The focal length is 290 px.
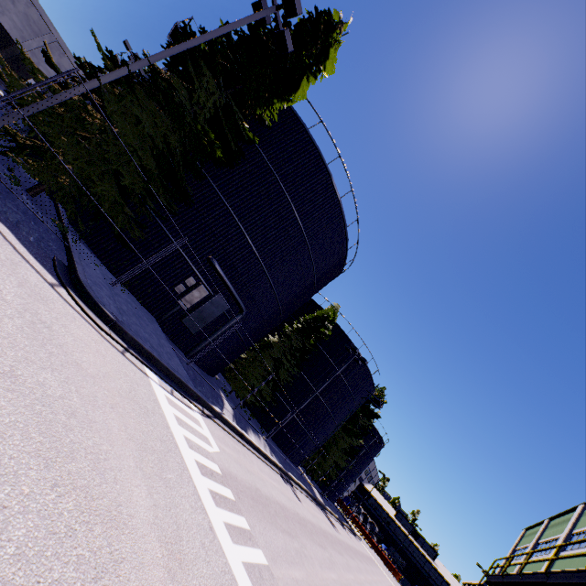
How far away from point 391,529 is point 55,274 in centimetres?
8853

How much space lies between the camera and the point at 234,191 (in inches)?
573

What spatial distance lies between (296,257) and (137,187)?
9262 millimetres

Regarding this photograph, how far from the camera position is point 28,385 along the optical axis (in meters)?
3.33

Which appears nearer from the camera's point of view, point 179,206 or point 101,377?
point 101,377

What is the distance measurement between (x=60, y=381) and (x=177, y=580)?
2.80 m

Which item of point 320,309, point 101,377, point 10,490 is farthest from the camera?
point 320,309

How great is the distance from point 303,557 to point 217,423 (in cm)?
486

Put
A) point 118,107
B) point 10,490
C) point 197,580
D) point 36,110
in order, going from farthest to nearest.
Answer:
point 118,107 → point 36,110 → point 197,580 → point 10,490

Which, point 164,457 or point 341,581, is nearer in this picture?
point 164,457

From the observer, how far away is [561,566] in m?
19.0

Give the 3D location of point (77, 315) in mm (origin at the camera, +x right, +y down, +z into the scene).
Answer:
(-4533, 472, 6160)

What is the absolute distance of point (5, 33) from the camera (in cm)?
4319

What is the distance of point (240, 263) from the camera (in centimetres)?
1529

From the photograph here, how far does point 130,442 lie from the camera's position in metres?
4.43

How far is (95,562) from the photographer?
8.25ft

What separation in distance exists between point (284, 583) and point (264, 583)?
3.91 feet

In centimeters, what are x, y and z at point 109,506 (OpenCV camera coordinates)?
(-195, 227, 312)

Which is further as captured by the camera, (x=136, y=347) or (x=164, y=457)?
(x=136, y=347)

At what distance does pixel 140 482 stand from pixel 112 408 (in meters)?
1.30

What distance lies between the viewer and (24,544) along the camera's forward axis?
2111 millimetres

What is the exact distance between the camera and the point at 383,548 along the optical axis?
211ft

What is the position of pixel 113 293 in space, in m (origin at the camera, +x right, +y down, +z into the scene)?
(-5.81, 0.01, 9.52)
